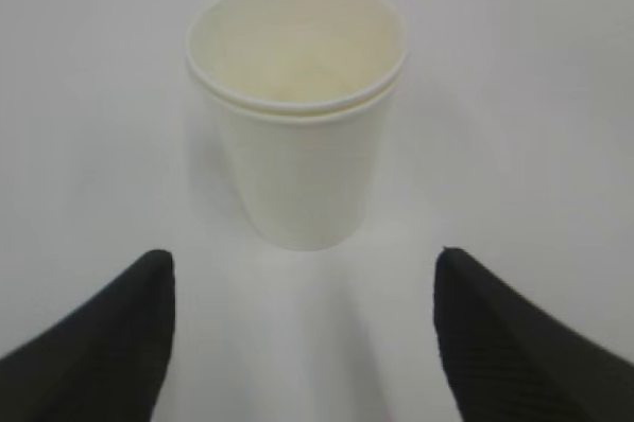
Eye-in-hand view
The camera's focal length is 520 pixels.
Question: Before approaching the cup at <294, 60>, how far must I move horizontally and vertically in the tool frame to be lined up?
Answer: 0.4 centimeters left; 3.2 centimeters up

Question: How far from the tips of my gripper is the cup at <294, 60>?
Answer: 10.7 centimeters

